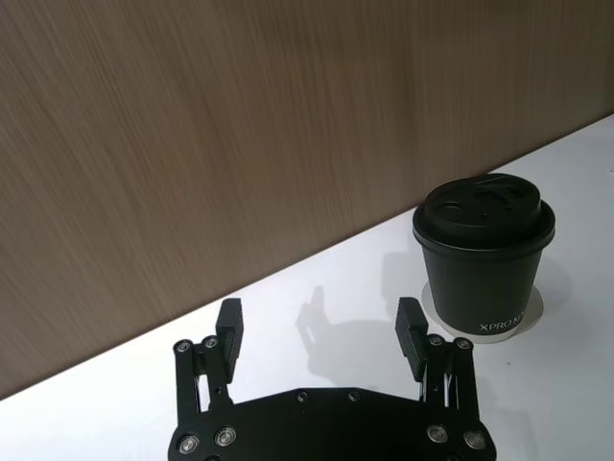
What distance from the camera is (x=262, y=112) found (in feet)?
1.159

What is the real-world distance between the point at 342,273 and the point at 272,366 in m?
0.130

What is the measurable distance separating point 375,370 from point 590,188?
0.353 meters

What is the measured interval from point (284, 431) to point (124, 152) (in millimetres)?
278

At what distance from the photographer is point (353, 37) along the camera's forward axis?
36.6 cm

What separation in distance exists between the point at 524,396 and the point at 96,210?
0.352m

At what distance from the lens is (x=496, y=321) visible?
0.876 ft

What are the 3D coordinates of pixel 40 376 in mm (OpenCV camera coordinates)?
(-247, 133, 348)

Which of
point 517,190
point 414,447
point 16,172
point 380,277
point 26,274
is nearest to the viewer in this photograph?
point 414,447

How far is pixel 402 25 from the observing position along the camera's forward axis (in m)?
0.385

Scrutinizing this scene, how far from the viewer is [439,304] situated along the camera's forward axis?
0.289 metres

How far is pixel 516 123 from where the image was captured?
0.520m

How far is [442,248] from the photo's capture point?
0.790 feet

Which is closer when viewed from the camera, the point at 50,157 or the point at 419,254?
the point at 50,157

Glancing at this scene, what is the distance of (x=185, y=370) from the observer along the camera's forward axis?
143mm

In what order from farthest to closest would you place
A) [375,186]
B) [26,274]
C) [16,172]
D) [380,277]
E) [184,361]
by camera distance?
1. [375,186]
2. [380,277]
3. [26,274]
4. [16,172]
5. [184,361]

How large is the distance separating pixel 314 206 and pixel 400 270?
0.115m

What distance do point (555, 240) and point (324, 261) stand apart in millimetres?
234

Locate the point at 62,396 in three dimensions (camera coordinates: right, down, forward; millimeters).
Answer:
(-214, 144, 328)

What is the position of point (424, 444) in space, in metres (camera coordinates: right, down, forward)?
(0.033, 0.059, 0.104)

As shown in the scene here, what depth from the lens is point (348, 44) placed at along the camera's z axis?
0.367 meters

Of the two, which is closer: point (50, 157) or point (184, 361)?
point (184, 361)

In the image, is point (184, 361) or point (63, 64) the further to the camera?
point (63, 64)
